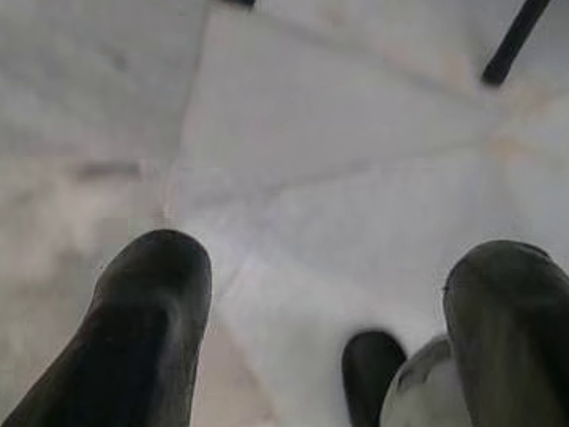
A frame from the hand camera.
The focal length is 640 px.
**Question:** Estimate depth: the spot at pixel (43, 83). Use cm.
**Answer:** ~64.0 cm

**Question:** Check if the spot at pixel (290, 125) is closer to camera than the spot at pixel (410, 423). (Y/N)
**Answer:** N

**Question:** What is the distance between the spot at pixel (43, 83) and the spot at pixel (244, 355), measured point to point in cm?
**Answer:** ~33.8 cm

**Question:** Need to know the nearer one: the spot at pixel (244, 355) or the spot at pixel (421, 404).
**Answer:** the spot at pixel (421, 404)

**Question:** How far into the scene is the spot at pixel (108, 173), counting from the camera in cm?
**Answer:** ~62.6 cm

